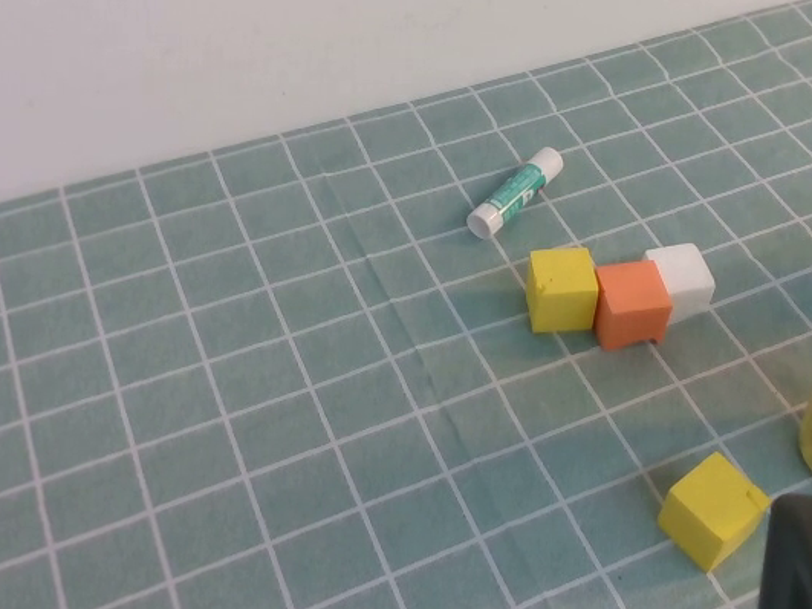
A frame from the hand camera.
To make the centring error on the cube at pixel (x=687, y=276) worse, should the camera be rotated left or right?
Left
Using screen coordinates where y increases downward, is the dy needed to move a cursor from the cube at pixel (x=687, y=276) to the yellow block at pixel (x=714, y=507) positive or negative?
Positive
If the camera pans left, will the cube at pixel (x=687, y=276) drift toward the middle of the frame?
No
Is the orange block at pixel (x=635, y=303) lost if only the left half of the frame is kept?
Yes
